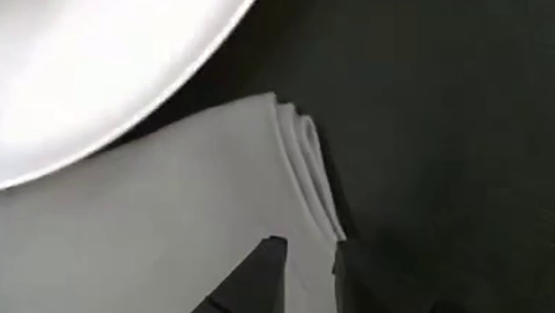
Can you tell how far the napkin at (102,290) is from the camera? Reply in plain English.
Roughly 140 mm from the viewpoint.
What is the distance between the camera and the plate at (28,55)? Reply in plain English.
It's 161 mm away.
From where this photo was taken, how far away is point (223,207)? Reply in plain English.
Point (223,207) sits about 132 mm away.
